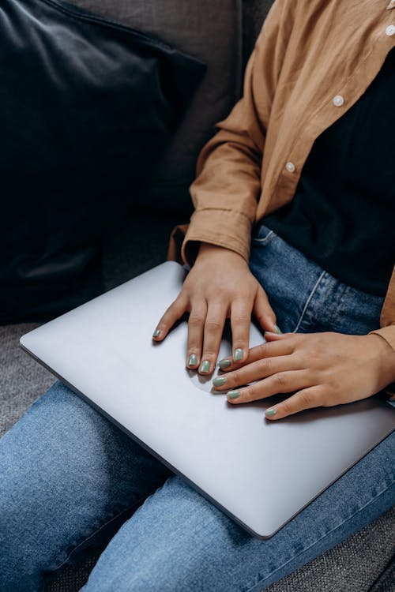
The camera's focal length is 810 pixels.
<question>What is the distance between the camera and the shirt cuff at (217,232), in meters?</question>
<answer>1.129 meters from the camera.</answer>
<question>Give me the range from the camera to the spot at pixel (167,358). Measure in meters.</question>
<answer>The camera is 0.966 meters from the spot at pixel (167,358).</answer>
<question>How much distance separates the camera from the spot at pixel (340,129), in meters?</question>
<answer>Around 1.047 meters.</answer>
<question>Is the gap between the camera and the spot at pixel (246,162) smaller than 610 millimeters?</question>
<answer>no</answer>
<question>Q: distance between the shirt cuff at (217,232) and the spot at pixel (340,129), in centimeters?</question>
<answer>Around 21.8 centimeters, point to point.</answer>
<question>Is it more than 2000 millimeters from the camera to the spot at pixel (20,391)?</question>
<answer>no</answer>
